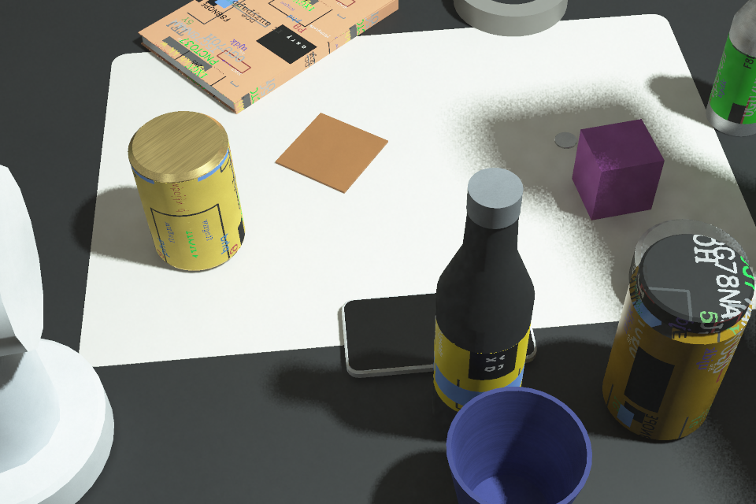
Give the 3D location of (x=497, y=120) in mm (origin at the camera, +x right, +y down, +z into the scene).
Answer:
(107, -118, 924)

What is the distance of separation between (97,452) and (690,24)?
682 mm

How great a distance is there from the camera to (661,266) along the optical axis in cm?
63.4

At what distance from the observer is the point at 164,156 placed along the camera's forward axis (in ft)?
2.46

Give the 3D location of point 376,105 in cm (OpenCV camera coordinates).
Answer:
(-0.2, -13.3, 93.9)

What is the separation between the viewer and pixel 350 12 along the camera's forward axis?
1003 mm

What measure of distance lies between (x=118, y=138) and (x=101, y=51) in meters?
0.13

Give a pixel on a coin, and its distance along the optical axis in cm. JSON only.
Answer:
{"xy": [565, 140], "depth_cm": 90.3}

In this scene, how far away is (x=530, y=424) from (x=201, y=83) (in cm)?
47.7

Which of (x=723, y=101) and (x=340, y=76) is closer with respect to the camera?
(x=723, y=101)

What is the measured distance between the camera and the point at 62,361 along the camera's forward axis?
729 mm

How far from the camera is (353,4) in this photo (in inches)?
39.83

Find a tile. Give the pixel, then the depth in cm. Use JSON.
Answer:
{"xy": [331, 152], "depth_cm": 90.0}

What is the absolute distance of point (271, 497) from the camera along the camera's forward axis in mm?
697

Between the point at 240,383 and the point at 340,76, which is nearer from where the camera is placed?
the point at 240,383

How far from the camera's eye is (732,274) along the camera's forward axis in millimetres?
629

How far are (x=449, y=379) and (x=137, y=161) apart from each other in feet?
0.91

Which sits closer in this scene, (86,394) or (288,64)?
(86,394)

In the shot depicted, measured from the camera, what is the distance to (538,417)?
0.65 metres
